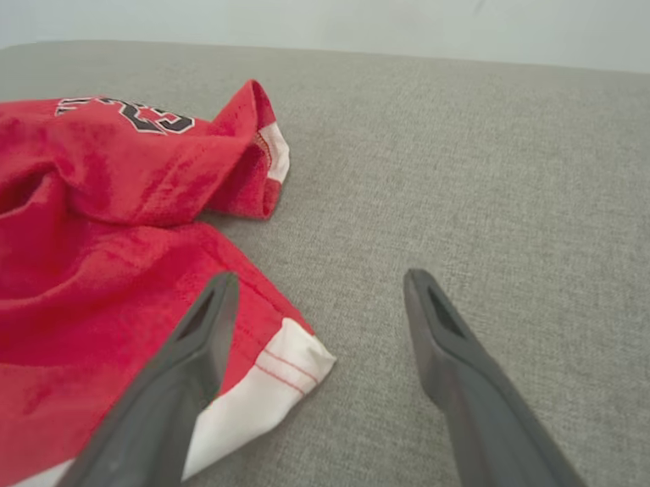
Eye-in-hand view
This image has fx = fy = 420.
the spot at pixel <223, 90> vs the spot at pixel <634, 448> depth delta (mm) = 186
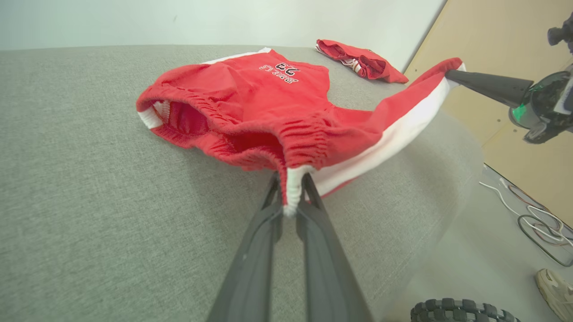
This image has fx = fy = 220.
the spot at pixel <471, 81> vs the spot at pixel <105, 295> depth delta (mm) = 120
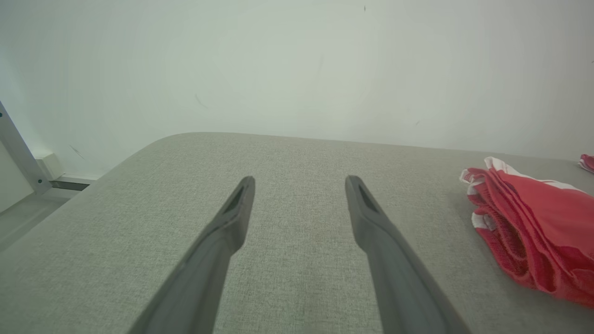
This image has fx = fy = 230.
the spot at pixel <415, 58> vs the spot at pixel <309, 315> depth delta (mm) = 349
